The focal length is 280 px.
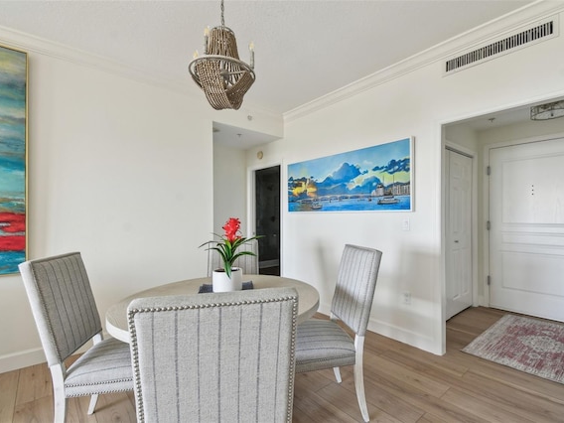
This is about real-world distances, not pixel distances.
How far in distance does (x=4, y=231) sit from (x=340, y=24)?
2953 millimetres

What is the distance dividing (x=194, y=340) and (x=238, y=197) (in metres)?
3.83

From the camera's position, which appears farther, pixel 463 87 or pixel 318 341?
pixel 463 87

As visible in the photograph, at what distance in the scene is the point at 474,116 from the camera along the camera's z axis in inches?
86.0

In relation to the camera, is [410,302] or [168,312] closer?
[168,312]

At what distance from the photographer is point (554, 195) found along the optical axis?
301cm

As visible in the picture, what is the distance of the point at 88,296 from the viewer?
175cm

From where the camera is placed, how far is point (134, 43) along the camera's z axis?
2.37 metres

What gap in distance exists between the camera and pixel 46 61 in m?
2.43

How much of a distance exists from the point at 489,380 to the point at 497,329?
1.09 m

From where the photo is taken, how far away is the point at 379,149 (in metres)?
2.82

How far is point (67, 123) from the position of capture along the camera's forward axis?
251cm

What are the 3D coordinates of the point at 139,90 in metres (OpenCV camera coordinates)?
(-1.40, -1.19, 2.86)

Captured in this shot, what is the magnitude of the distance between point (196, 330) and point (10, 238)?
7.53 feet

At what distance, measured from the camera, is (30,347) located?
7.84 ft

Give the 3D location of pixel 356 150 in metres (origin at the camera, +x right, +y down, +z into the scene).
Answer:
(0.82, -0.66, 3.04)

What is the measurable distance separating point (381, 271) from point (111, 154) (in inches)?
112

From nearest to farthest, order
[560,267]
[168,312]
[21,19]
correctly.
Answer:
1. [168,312]
2. [21,19]
3. [560,267]

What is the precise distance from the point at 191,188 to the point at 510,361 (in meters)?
3.33

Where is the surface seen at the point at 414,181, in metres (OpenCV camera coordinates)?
(1.22, -0.28, 2.55)

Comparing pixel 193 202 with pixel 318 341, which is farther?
pixel 193 202

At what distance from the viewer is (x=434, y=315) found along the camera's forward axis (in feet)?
7.96

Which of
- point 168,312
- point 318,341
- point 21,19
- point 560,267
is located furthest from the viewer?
point 560,267
